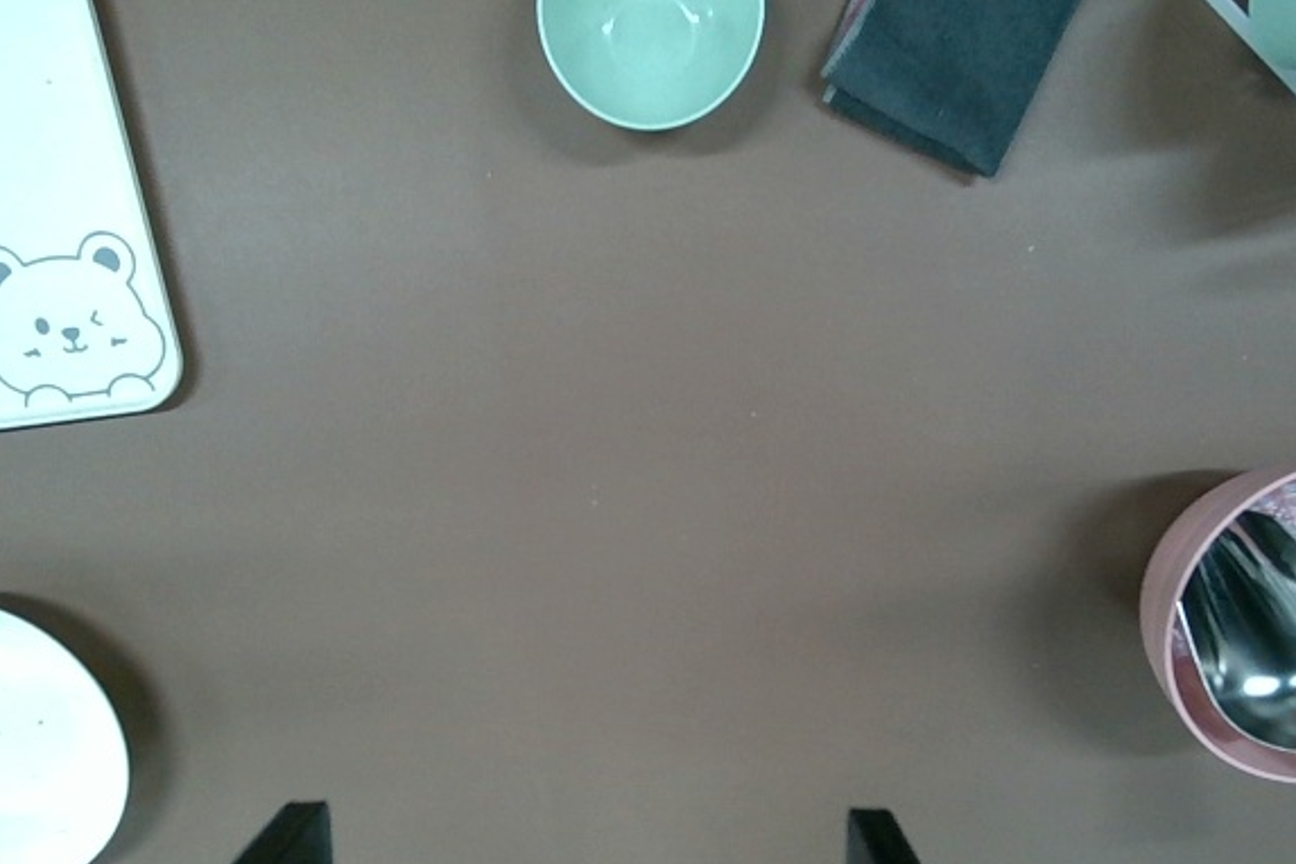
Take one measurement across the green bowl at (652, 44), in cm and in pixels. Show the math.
Real size ≈ 11.4 cm
Edges: (543, 47), (756, 47)
Size in pixels = 756 - 543 = 213 px
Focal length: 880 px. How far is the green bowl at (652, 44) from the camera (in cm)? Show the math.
Depth = focal length × real size / size in pixels = 880 × 11.4 / 213 = 47.1 cm
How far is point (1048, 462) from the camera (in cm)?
56.0
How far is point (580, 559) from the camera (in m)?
0.581
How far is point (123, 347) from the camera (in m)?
0.547
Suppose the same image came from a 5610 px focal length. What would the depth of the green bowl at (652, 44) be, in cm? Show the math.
Depth = focal length × real size / size in pixels = 5610 × 11.4 / 213 = 300.3 cm
